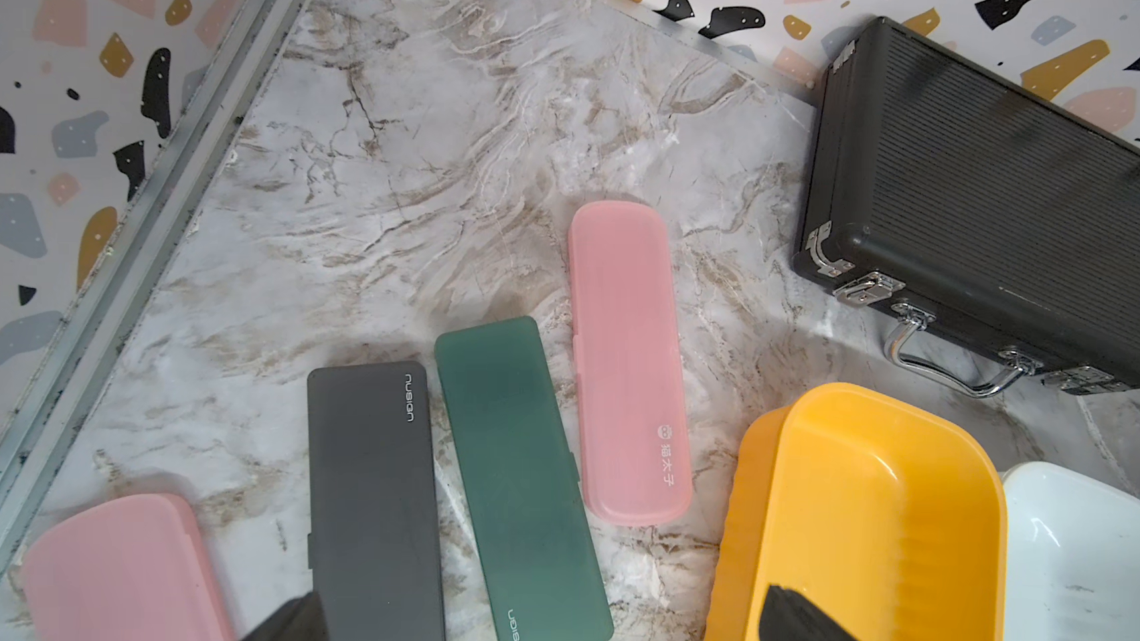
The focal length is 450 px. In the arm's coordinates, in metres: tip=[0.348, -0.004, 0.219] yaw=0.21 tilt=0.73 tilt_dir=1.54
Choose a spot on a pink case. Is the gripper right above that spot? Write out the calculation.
Pink case: at (638, 486)
Spot straight below the gripper: (481, 526)
Offset right in the image ≈ 0.105 m
Offset up in the image ≈ 0.021 m
Image right, in the arm's axes = (cos(yaw), sin(yaw)) = (cos(0.21), sin(0.21)) = (0.978, 0.208)
Image up, in the arm's axes = (-sin(yaw), cos(yaw)) = (-0.208, 0.978)
Move = offset right × image right + offset up × image up = 0.105 × (0.978, 0.208) + 0.021 × (-0.208, 0.978) = (0.098, 0.042) m
Goal = tip + move = (0.348, -0.004) + (0.098, 0.042) = (0.446, 0.038) m
Distance to move = √(0.098² + 0.042²) = 0.107 m
Lined up (within 0.02 m)? 0.107 ≥ 0.02, so no
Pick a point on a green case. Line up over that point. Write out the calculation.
Green case: at (548, 603)
Spot straight below the gripper: (481, 526)
Offset right in the image ≈ 0.041 m
Offset up in the image ≈ -0.042 m
Image right, in the arm's axes = (cos(yaw), sin(yaw)) = (cos(0.21), sin(0.21)) = (0.978, 0.208)
Image up, in the arm's axes = (-sin(yaw), cos(yaw)) = (-0.208, 0.978)
Move = offset right × image right + offset up × image up = 0.041 × (0.978, 0.208) + (-0.042) × (-0.208, 0.978) = (0.049, -0.033) m
Goal = tip + move = (0.348, -0.004) + (0.049, -0.033) = (0.397, -0.037) m
Distance to move = √(0.049² + (-0.033)²) = 0.059 m
Already lined up (within 0.02 m)? 0.059 ≥ 0.02, so no
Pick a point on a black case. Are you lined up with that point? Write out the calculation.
Black case: at (981, 209)
Spot straight below the gripper: (481, 526)
Offset right in the image ≈ 0.367 m
Offset up in the image ≈ 0.209 m
Image right, in the arm's axes = (cos(yaw), sin(yaw)) = (cos(0.21), sin(0.21)) = (0.978, 0.208)
Image up, in the arm's axes = (-sin(yaw), cos(yaw)) = (-0.208, 0.978)
Move = offset right × image right + offset up × image up = 0.367 × (0.978, 0.208) + 0.209 × (-0.208, 0.978) = (0.315, 0.281) m
Goal = tip + move = (0.348, -0.004) + (0.315, 0.281) = (0.663, 0.277) m
Distance to move = √(0.315² + 0.281²) = 0.422 m
Lined up (within 0.02 m)? 0.422 ≥ 0.02, so no
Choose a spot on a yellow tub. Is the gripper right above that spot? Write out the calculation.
Yellow tub: at (874, 483)
Spot straight below the gripper: (481, 526)
Offset right in the image ≈ 0.303 m
Offset up in the image ≈ 0.021 m
Image right, in the arm's axes = (cos(yaw), sin(yaw)) = (cos(0.21), sin(0.21)) = (0.978, 0.208)
Image up, in the arm's axes = (-sin(yaw), cos(yaw)) = (-0.208, 0.978)
Move = offset right × image right + offset up × image up = 0.303 × (0.978, 0.208) + 0.021 × (-0.208, 0.978) = (0.292, 0.084) m
Goal = tip + move = (0.348, -0.004) + (0.292, 0.084) = (0.640, 0.080) m
Distance to move = √(0.292² + 0.084²) = 0.304 m
Lined up (within 0.02 m)? 0.304 ≥ 0.02, so no
